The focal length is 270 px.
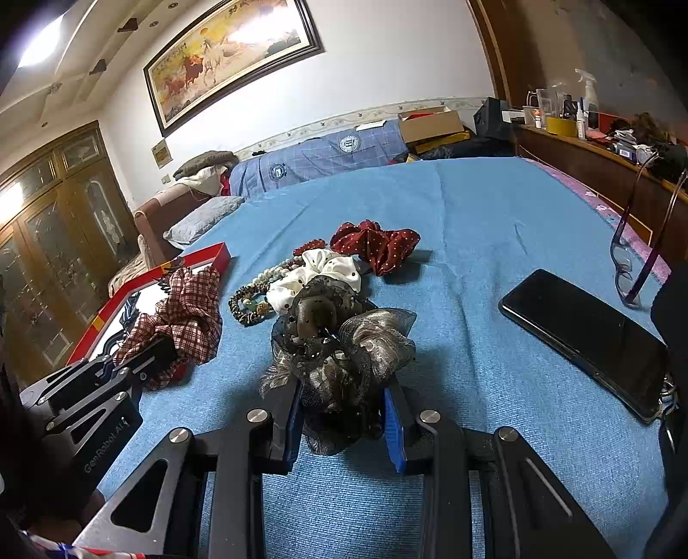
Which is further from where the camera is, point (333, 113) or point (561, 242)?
point (333, 113)

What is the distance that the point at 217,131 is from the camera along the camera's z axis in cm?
198.0

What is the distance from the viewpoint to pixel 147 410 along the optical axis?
0.641 feet

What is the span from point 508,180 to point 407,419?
53.8cm

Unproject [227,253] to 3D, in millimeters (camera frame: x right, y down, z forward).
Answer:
(-188, -74, 412)

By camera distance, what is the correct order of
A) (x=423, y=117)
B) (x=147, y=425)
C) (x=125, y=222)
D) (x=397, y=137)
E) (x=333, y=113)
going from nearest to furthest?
(x=147, y=425)
(x=423, y=117)
(x=397, y=137)
(x=333, y=113)
(x=125, y=222)

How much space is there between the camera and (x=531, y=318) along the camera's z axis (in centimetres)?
16.2

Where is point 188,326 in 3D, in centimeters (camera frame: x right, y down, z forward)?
(-10.2, 2.0, 15.9)

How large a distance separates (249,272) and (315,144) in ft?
5.65

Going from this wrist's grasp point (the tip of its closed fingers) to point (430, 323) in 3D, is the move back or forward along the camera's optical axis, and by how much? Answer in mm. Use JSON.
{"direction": "forward", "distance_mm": 71}

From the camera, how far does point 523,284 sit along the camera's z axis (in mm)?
196

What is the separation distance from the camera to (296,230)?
43.6 cm

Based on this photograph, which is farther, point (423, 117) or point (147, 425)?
point (423, 117)

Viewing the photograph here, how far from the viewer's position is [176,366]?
0.16 meters

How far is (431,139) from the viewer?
118.4cm

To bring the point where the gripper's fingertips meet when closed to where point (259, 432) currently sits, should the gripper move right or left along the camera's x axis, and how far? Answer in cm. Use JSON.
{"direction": "left", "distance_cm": 2.5}

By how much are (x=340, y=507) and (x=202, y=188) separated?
234.1cm

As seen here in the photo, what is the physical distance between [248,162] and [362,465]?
2.33m

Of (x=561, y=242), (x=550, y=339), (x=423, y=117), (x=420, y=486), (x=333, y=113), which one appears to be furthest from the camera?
(x=333, y=113)

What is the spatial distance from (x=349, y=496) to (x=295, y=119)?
7.601 feet

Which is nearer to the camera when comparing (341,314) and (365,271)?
(341,314)

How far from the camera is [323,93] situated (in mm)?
1584

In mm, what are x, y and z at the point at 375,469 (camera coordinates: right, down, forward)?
(20, 96, 124)

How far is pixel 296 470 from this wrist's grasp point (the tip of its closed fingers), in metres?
0.07

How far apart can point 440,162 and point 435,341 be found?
1.964ft

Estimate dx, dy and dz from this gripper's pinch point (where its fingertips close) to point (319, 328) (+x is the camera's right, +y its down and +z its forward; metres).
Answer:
(-0.011, -0.020, 0.007)

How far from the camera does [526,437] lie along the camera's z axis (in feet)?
0.35
